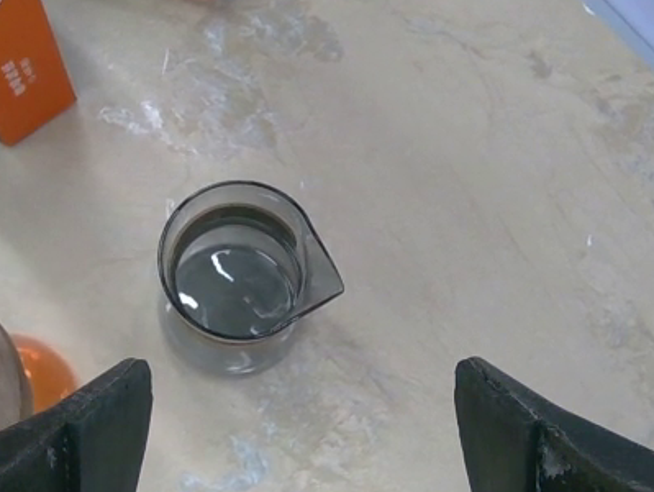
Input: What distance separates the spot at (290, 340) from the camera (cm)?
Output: About 40.6 cm from the camera.
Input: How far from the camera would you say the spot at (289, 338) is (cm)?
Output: About 40.6 cm.
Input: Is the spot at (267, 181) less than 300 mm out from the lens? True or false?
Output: False.
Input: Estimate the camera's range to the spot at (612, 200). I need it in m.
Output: Somewhere near 0.475 m.
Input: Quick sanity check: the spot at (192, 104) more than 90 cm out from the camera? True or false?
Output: False.
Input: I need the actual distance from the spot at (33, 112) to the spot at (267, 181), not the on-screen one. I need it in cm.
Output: 15.0 cm or so.
